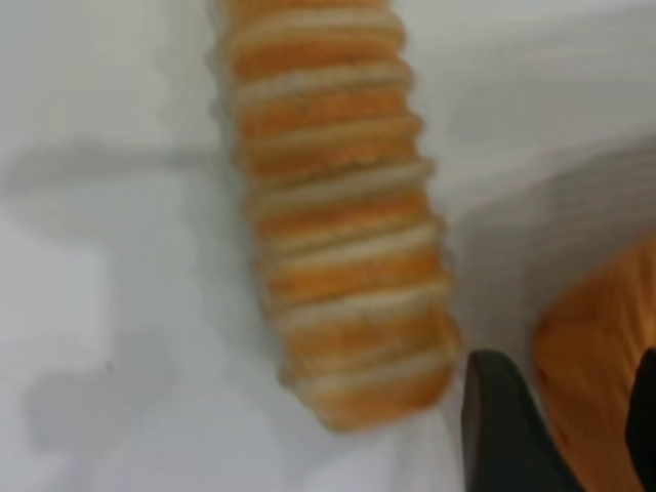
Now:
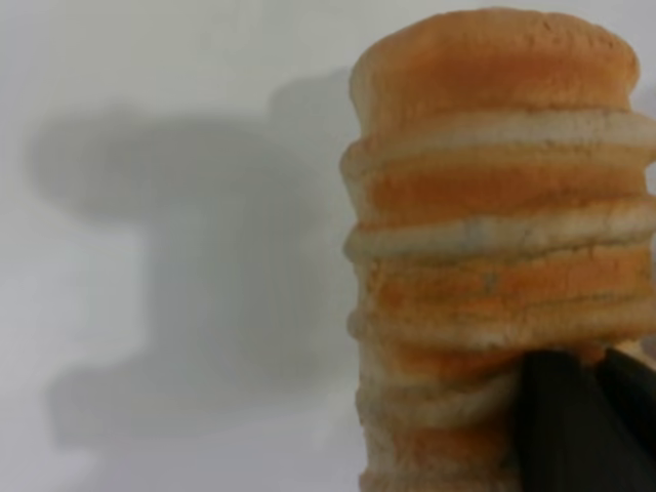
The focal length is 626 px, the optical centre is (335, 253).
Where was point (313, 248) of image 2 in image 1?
hidden
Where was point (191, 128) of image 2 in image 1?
out of view
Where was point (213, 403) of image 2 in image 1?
[181, 223]
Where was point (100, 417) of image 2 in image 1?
[73, 214]
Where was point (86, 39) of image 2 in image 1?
out of view
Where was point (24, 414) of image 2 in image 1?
[1, 196]
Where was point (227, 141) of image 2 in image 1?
out of view
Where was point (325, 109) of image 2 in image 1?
out of view
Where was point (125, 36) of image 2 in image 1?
out of view
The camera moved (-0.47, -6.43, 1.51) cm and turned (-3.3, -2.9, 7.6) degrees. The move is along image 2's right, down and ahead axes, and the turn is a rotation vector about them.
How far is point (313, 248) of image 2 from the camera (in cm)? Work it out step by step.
Match in image 1: hidden, so can't triangulate
Estimated depth ~ 20.4 cm
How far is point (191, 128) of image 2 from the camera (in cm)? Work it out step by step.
Match in image 1: out of view, so can't triangulate
Estimated depth ~ 19.2 cm
